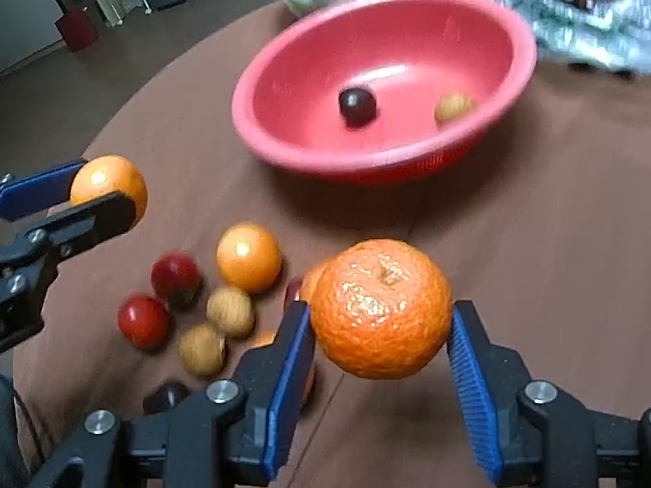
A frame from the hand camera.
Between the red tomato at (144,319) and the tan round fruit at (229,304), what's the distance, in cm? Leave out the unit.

5.6

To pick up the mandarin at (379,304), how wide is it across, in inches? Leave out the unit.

1.5

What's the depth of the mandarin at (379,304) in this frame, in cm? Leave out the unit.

10.4

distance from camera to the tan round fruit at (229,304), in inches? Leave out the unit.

8.2

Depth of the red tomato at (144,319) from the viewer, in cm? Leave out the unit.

20.7

